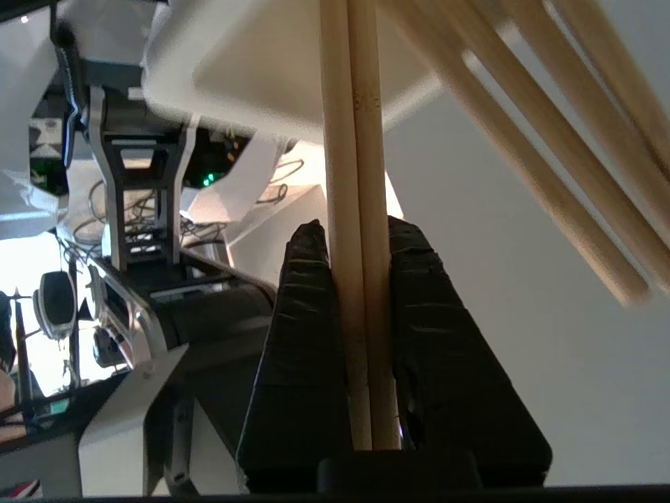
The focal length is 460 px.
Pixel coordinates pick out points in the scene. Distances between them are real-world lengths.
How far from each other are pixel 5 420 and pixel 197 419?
148mm

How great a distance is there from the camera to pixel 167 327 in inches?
18.66

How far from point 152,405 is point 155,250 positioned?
1.384ft

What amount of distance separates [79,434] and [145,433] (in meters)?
0.050

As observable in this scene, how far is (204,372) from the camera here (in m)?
0.416

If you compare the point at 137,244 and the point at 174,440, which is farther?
the point at 137,244

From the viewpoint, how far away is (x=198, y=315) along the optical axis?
497 mm

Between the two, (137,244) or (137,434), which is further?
(137,244)

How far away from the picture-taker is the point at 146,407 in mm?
373

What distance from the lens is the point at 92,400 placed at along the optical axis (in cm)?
37.2

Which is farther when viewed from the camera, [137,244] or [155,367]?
[137,244]

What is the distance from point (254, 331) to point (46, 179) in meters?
0.449

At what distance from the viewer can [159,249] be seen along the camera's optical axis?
2.473 ft

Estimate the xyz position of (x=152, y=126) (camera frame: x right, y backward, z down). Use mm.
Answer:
(-267, -645, -182)

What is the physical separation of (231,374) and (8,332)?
3.993 ft

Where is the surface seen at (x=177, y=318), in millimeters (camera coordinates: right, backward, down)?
(-174, -486, 73)

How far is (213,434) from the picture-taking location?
371mm

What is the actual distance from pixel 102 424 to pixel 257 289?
0.243 m

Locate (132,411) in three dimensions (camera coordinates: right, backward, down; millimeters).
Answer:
(-170, -368, 133)

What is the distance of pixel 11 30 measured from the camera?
0.437 meters

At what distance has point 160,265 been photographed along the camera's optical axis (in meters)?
0.753
